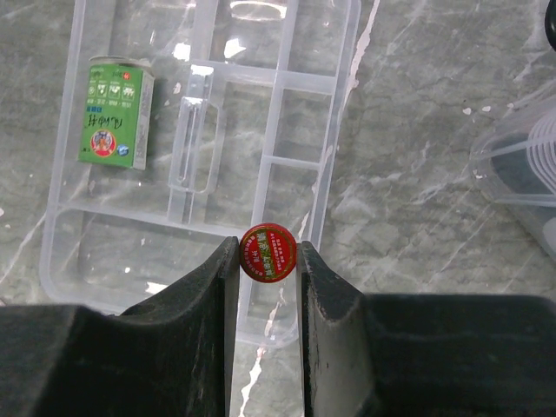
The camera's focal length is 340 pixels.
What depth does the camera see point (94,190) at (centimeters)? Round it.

22

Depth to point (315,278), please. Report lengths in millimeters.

98

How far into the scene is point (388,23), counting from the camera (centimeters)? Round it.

20

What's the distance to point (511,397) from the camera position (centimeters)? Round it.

3

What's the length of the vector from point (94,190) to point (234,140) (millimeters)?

97

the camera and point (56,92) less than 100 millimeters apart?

no

